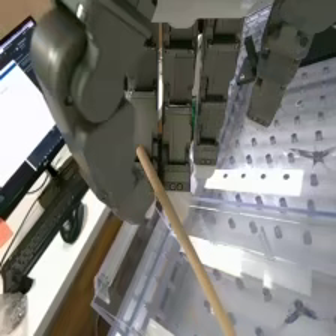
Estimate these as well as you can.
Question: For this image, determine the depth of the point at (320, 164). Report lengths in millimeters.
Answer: 210

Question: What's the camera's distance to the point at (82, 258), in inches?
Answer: 19.8

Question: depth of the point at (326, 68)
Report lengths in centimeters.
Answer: 27.7

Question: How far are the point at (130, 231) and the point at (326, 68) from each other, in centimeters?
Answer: 30.5

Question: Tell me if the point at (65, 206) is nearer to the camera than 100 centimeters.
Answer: yes

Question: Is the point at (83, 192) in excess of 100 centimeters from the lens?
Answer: no

